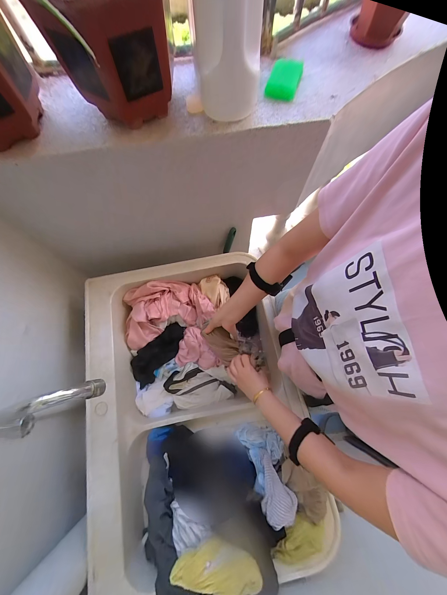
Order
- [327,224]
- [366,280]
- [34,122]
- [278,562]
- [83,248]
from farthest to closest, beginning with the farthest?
[83,248] → [278,562] → [34,122] → [327,224] → [366,280]

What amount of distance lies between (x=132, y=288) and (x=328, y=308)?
62.4 cm

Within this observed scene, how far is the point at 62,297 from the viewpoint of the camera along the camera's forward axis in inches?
27.66

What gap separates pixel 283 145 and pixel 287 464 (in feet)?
2.491

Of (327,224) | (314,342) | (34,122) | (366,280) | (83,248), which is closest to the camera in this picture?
(366,280)

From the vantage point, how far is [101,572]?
0.493 m

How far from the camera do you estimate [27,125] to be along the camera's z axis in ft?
1.331

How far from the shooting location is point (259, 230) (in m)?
0.986

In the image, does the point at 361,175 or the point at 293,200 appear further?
the point at 293,200

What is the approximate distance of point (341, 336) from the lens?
11.48 inches

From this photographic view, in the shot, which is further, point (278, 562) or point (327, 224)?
point (278, 562)

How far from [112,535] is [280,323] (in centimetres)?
64.6

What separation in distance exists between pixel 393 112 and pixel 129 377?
115.0 centimetres

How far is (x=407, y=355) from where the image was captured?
214mm

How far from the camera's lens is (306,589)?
477 millimetres

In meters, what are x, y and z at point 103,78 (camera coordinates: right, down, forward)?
(-0.183, -0.333, 0.330)

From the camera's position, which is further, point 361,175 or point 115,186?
point 115,186

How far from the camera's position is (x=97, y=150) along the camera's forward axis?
0.437m

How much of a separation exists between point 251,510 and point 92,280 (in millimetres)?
781

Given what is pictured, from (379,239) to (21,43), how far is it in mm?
748

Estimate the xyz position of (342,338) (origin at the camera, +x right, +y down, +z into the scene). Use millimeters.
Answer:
(159, 55, 290)

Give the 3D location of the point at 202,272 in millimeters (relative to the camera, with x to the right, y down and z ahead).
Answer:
(-72, -86, 751)

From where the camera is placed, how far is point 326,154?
571mm
